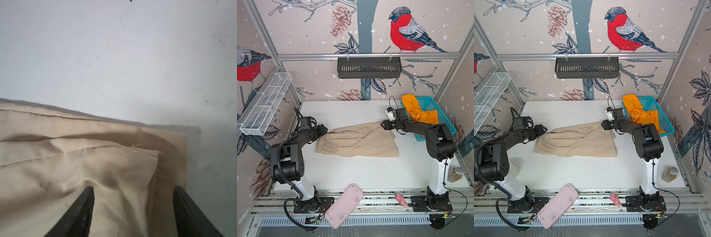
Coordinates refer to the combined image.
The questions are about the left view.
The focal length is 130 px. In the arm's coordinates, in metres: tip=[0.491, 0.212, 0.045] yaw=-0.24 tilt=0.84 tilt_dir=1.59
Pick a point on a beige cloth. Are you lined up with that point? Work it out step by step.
Beige cloth: pixel (47, 164)
Going straight down, the gripper lands at: (137, 188)
Gap right in the image ≈ -0.095 m
Gap up in the image ≈ 0.019 m
Image right, in the arm's axes = (cos(yaw), sin(yaw)) = (cos(-0.24), sin(-0.24)) = (0.971, -0.238)
Image up, in the arm's axes = (-sin(yaw), cos(yaw)) = (0.238, 0.971)
Move = gap right × image right + gap up × image up = -0.095 × (0.971, -0.238) + 0.019 × (0.238, 0.971) = (-0.088, 0.041) m
Target = tip + move = (0.491, 0.212) + (-0.088, 0.041) = (0.403, 0.253) m
Distance to move = √((-0.088)² + 0.041²) = 0.097 m
Lined up (within 0.02 m)? 0.097 ≥ 0.02, so no
